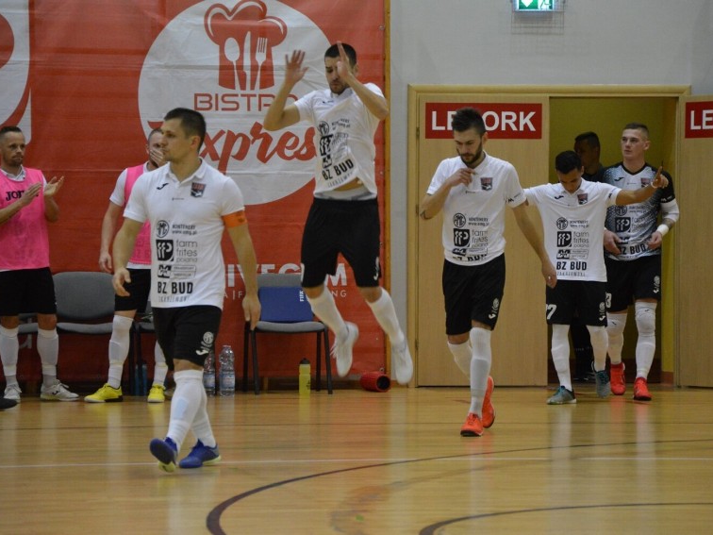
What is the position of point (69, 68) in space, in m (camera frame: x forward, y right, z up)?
(19.67, -2.75, 1.91)

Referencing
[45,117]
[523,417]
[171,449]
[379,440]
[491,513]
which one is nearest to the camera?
[491,513]

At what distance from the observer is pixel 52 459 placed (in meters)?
11.1

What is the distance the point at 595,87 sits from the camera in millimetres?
20663

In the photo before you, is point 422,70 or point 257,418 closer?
point 257,418

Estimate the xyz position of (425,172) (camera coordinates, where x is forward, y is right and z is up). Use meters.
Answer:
(20.28, 0.68, 0.94)

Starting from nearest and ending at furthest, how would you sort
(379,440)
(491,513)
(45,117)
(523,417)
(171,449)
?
(491,513), (171,449), (379,440), (523,417), (45,117)

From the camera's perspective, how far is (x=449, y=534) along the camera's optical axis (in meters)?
7.37

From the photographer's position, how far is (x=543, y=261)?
13.6 meters

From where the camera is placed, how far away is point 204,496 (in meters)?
8.80

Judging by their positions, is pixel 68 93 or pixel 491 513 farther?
pixel 68 93

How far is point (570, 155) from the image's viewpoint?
17150 millimetres

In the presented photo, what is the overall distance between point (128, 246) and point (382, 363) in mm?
10224

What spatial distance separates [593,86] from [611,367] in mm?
3406

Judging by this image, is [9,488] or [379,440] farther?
[379,440]

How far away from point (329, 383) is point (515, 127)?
10.8 ft

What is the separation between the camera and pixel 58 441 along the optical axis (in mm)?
12569

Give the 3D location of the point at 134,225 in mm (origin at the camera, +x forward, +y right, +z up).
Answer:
(10379, -1123, 210)

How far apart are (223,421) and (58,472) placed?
4591 mm

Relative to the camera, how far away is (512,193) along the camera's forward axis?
42.6ft

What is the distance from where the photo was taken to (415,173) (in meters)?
20.3

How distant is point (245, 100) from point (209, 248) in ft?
32.6

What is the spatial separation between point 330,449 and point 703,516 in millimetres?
3976
